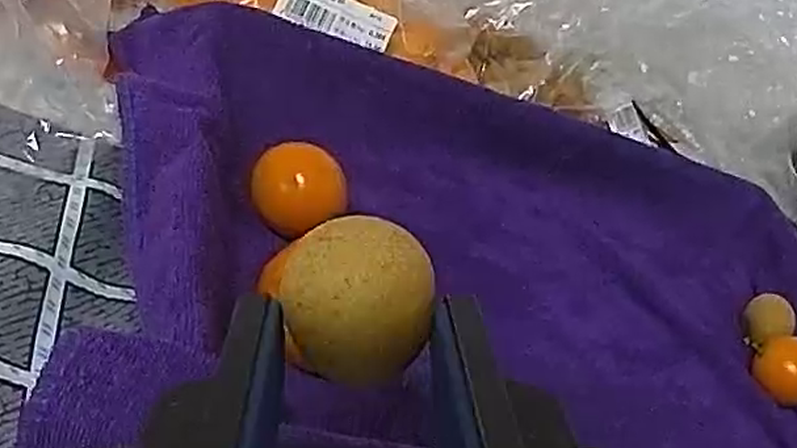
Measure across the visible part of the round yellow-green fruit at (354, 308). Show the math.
True size ≈ 2.6 cm
Endpoints: (345, 384), (366, 216)
Size in the image = √((366 - 345)² + (384 - 216)²) = 169 px
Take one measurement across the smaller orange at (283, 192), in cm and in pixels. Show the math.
True size ≈ 3.1 cm
Endpoints: (253, 208), (338, 164)
Size in the image = √((338 - 253)² + (208 - 164)²) = 96 px
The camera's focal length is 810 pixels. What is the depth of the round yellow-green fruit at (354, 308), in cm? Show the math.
Depth = focal length · true size / size in the image = 810 · 2.6 / 169 = 12.5 cm
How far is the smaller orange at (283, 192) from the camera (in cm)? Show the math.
Depth = focal length · true size / size in the image = 810 · 3.1 / 96 = 26.2 cm
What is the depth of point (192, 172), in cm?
23.4
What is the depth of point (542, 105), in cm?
41.4
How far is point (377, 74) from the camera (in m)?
0.35
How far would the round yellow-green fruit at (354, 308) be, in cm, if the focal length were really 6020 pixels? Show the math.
Depth = focal length · true size / size in the image = 6020 · 2.6 / 169 = 92.6 cm
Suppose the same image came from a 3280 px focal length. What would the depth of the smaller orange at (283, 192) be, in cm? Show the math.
Depth = focal length · true size / size in the image = 3280 · 3.1 / 96 = 105.9 cm
